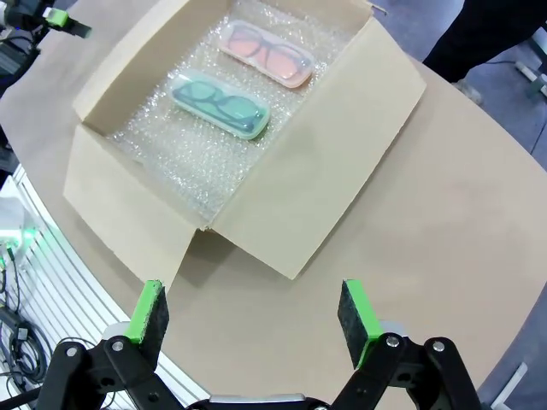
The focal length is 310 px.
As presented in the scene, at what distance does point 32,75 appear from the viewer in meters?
0.545

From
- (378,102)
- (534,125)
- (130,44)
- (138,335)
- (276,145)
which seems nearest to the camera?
(138,335)

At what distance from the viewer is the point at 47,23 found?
0.318 meters

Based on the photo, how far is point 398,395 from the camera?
0.353 metres

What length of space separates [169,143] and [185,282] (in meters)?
0.206

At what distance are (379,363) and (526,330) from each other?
5.207ft

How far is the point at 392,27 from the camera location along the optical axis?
4.585ft

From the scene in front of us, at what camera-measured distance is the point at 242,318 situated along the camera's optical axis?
40.0cm

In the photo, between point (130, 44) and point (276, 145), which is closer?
point (276, 145)

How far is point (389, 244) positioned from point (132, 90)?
431 mm

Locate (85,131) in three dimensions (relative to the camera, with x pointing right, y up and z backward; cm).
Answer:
(-25.6, 10.6, -35.6)

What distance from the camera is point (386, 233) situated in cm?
38.9

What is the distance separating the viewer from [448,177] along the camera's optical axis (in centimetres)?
38.8

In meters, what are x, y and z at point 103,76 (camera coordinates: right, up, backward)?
(-0.265, 0.209, -0.400)

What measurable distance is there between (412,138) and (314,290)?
25.2 centimetres

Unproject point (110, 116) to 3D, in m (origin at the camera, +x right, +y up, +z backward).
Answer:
(-0.245, 0.141, -0.406)

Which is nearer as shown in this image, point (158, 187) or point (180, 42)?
point (158, 187)

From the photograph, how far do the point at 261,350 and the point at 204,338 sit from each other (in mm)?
83

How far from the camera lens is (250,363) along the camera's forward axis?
15.32 inches

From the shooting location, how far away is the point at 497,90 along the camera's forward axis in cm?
121.9

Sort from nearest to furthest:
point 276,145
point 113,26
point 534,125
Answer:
1. point 276,145
2. point 113,26
3. point 534,125

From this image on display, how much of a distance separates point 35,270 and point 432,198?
0.880 meters

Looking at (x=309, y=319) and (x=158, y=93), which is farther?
(x=158, y=93)
